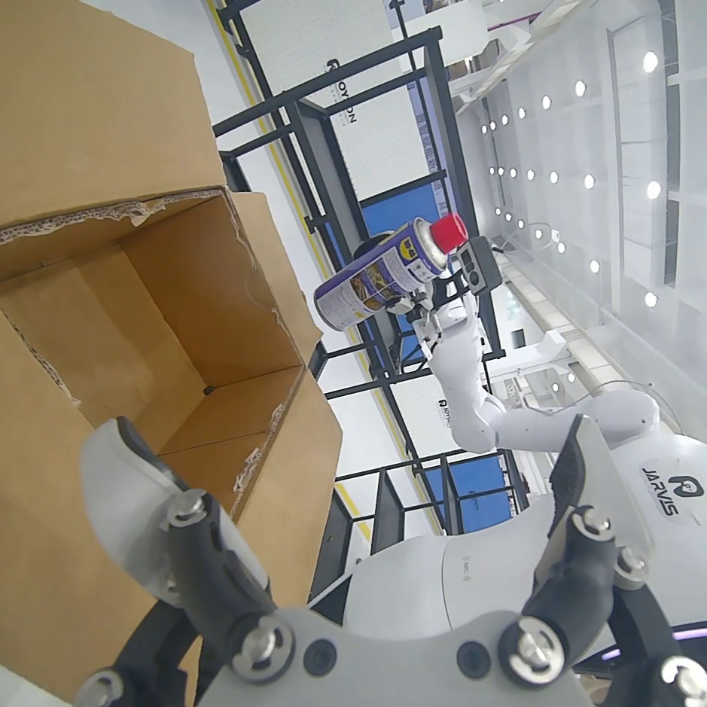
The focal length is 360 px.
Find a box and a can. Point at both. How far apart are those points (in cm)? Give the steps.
Box: at (107, 280), depth: about 39.0 cm
Can: at (408, 260), depth: about 39.1 cm
Offset across the image: about 33.9 cm
Depth offset = 39.1 - 39.0 = 0.1 cm
Total distance = sqrt(offset across the image^2 + depth offset^2) = sqrt(33.9^2 + 0.1^2) = 33.9 cm
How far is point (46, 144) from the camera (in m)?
0.18
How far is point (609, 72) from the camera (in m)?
4.07
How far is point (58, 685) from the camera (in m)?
0.12
